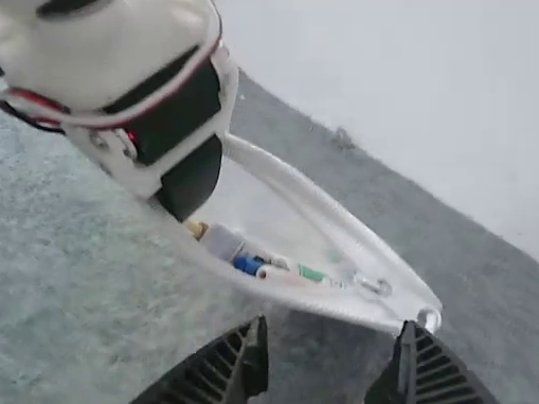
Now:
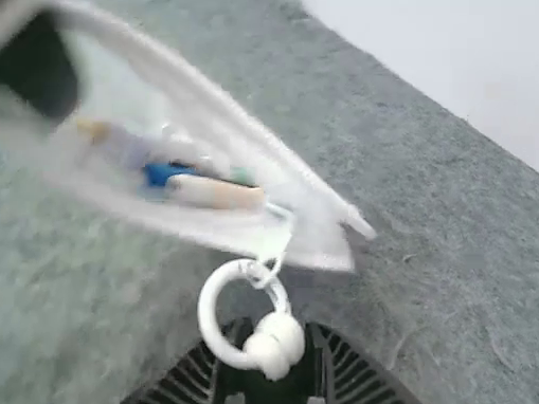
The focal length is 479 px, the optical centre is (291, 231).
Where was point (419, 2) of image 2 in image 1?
[453, 136]
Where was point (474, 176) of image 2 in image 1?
[511, 283]
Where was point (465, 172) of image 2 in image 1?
[502, 280]
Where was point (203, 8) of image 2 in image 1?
[268, 140]
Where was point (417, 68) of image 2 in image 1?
[453, 189]
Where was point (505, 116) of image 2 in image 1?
[537, 231]
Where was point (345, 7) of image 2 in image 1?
[388, 140]
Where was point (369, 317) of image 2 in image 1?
out of view
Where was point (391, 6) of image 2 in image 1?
[428, 140]
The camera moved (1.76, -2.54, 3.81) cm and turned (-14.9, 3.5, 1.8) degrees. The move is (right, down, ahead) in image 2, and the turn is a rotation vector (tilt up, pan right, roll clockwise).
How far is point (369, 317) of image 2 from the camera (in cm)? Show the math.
Same point in image 1: out of view, so can't triangulate
Estimated depth ~ 27.9 cm
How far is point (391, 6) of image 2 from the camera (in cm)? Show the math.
Same point in image 1: (428, 140)
Lens distortion: small
With the camera's turn undone = (428, 140) rotated by (14.9, -3.5, -1.8) degrees = (402, -1)
Parallax in x = 402 - 391 = 11 px
Pixels from centre = 402 - 291 = 111 px
Depth = (focal length * move right - pixels from centre * move ahead) / parallax = (479 * 1.76 - 111 * 3.81) / 11 = (843.04 - 422.91) / 11 = 420.13 / 11 = 38.2 cm
